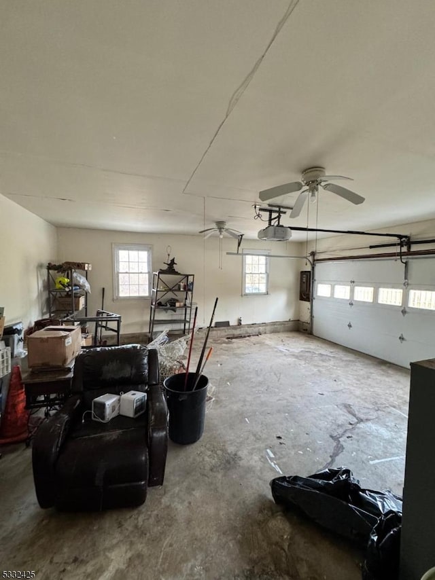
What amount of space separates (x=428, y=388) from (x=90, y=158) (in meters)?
2.78

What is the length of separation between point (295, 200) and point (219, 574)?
3.46 m

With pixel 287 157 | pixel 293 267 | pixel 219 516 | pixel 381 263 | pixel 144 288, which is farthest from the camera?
pixel 293 267

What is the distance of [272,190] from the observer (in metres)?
2.05

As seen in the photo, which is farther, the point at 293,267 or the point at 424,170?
the point at 293,267

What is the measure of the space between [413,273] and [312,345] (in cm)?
261

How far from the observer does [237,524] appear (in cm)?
163

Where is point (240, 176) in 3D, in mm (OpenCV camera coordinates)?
(239, -1155, 2438)

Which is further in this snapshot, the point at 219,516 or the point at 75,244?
the point at 75,244

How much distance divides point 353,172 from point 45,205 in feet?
13.0

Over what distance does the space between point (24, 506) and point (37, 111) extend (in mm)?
2652

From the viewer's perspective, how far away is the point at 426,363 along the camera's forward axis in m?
1.12

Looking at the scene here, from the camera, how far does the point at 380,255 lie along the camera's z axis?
196 inches

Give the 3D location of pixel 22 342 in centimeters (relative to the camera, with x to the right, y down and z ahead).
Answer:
(-255, 69, 312)

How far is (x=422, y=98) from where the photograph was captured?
4.30ft

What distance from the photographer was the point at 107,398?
2.02 metres

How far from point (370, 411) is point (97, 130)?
4.12 meters

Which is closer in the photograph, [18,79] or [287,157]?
[18,79]

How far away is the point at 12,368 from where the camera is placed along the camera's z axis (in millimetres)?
2355

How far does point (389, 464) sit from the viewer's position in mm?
2189

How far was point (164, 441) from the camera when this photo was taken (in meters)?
1.75

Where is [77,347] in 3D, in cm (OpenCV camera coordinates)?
(-147, 60, 250)

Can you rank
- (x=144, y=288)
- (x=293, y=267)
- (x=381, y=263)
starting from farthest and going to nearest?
1. (x=293, y=267)
2. (x=144, y=288)
3. (x=381, y=263)
